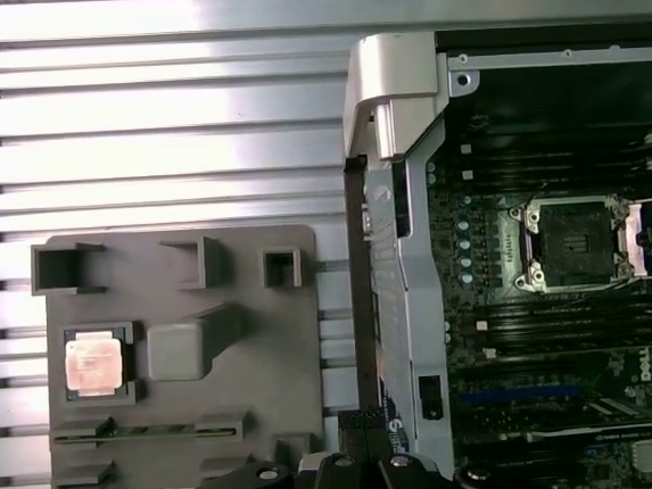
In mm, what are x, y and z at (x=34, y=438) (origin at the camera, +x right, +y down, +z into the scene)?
(-238, 158, 366)

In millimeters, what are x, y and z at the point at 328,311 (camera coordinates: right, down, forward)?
(2, 55, 374)

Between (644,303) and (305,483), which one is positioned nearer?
(305,483)

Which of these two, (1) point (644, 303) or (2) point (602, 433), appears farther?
(1) point (644, 303)

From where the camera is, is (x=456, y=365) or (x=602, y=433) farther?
(x=456, y=365)

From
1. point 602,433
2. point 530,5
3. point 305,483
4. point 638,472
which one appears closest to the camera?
point 305,483

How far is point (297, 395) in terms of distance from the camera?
14.27 inches

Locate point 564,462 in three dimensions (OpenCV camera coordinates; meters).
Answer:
(0.187, 0.171, 0.343)

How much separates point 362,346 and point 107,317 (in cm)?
20.7

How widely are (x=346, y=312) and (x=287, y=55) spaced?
22.2 cm

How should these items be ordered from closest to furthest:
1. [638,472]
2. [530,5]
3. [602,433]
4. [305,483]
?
[305,483] < [602,433] < [638,472] < [530,5]

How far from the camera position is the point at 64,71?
38.2 cm

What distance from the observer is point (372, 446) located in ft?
0.42

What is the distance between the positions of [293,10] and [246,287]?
236 mm

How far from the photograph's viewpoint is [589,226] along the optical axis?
353mm

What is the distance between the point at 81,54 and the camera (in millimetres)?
383

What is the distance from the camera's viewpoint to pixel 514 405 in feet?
1.05

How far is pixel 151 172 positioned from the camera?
377 millimetres

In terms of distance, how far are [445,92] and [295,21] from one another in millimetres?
226

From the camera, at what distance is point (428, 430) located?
200 mm

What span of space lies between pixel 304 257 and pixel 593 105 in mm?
233

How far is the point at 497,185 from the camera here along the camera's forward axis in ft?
1.17

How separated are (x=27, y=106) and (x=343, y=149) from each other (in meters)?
0.27
